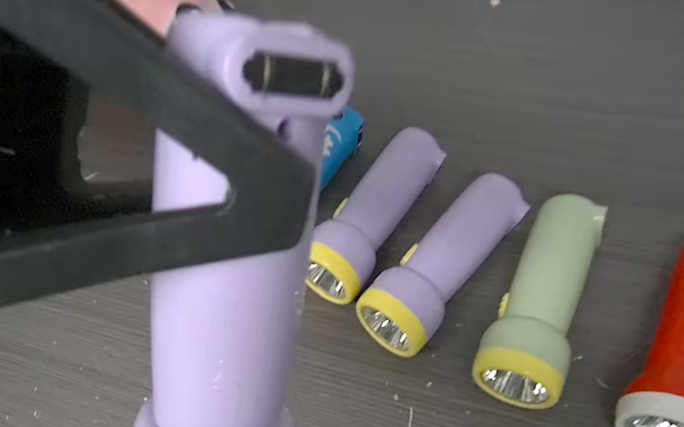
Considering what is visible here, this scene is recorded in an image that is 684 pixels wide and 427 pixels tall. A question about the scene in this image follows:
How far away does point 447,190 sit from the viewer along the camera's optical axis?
15.82 inches

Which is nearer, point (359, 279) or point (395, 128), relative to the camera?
point (359, 279)

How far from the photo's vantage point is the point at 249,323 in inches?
3.73

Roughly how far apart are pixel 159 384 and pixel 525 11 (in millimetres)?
454

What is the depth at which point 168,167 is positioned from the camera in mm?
90

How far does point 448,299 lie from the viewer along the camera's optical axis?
1.071 feet

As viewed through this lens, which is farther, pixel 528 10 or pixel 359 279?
pixel 528 10

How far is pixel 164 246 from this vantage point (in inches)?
3.44

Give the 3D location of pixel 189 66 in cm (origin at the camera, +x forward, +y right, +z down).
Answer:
(9.3, -2.6, -2.2)

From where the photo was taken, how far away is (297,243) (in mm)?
95

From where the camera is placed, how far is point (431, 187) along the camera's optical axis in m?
0.404

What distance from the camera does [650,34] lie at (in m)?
0.457

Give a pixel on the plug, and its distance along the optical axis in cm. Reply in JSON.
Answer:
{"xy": [295, 73], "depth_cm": 9.4}

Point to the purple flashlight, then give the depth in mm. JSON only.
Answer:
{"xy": [224, 330], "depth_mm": 94}

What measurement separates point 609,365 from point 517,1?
28.3 cm

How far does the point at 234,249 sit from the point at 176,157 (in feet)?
0.054

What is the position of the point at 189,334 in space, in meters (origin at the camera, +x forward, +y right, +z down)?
(0.094, -0.028, 0.020)

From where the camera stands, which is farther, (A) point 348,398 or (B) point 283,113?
(A) point 348,398
